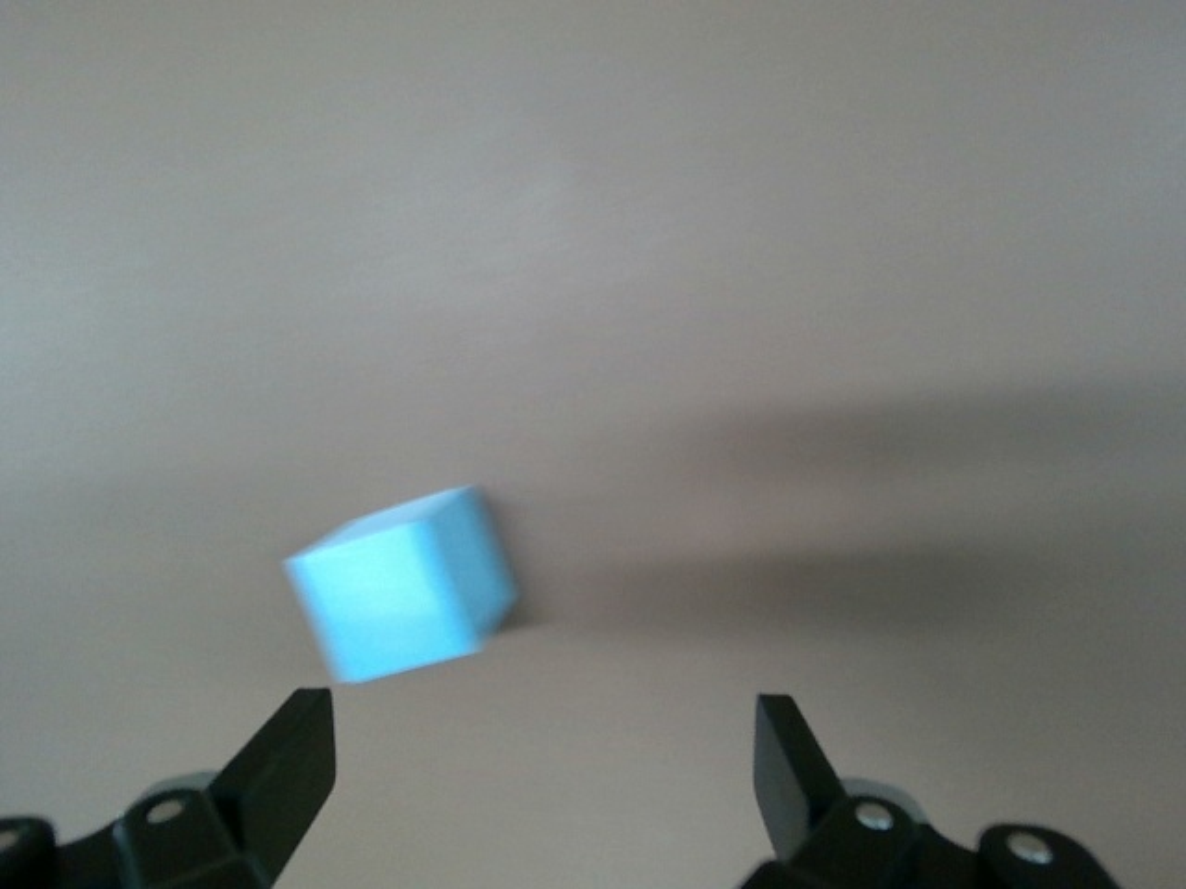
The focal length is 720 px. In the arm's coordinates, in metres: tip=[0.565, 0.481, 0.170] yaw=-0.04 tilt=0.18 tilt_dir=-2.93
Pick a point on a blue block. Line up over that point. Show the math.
Blue block: pixel (404, 591)
Spot straight below the gripper: (636, 518)
Error right in the image ≈ -0.085 m
Error up in the image ≈ -0.016 m
Image right, in the arm's axes = (cos(yaw), sin(yaw)) = (cos(-0.04), sin(-0.04)) = (0.999, -0.040)
Image up, in the arm's axes = (-sin(yaw), cos(yaw)) = (0.040, 0.999)
Move = error right × image right + error up × image up = -0.085 × (0.999, -0.040) + (-0.016) × (0.040, 0.999) = (-0.086, -0.013) m
New position = tip + move = (0.565, 0.481) + (-0.086, -0.013) = (0.479, 0.468) m
Distance to move = √((-0.086)² + (-0.013)²) = 0.087 m
Lined up already (within 0.02 m)? 0.087 ≥ 0.02, so no
